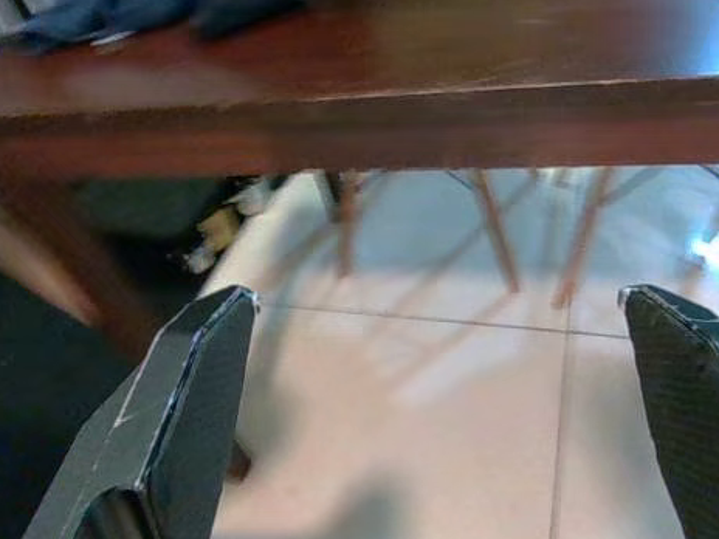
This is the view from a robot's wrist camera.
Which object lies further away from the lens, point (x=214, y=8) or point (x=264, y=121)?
point (x=214, y=8)

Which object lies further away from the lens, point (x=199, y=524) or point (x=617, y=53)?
point (x=617, y=53)

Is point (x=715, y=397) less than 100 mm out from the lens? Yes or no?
yes

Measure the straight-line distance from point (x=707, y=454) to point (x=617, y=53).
345 mm

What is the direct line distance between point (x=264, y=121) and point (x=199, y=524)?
397 mm

